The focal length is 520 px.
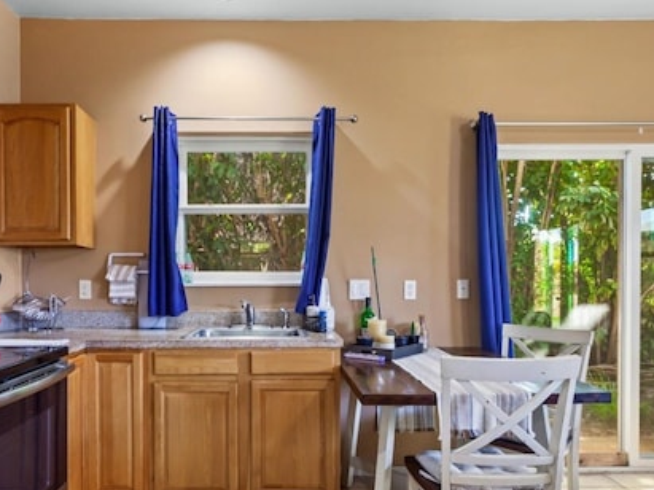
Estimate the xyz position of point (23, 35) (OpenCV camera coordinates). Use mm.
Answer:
(-1774, -1216, 2945)

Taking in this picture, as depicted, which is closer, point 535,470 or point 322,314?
point 535,470

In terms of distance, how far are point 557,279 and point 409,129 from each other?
4.24 ft

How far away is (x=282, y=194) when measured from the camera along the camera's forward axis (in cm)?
315

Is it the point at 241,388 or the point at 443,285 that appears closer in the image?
the point at 241,388

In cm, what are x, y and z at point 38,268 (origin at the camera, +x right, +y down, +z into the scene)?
(-168, 14, 288)

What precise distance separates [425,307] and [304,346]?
3.20ft

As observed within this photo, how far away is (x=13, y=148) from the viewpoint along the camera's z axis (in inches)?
103

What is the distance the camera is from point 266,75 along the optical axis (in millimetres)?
3073

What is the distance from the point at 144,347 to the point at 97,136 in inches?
53.1

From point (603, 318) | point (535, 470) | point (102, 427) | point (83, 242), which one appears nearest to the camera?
point (535, 470)

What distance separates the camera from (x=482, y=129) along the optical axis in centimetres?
304

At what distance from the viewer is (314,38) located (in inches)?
123

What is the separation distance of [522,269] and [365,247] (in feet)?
3.28

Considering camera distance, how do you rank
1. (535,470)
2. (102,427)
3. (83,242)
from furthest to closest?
(83,242) → (102,427) → (535,470)

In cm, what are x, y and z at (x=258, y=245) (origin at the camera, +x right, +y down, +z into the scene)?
(-42, 1, 312)

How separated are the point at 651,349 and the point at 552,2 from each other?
2111 millimetres

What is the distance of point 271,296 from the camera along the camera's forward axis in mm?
3034

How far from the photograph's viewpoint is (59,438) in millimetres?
1942

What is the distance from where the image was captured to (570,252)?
10.9ft

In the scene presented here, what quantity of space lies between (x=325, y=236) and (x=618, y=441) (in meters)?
2.18

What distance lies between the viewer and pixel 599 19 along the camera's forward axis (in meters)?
3.28

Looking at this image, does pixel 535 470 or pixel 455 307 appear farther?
pixel 455 307
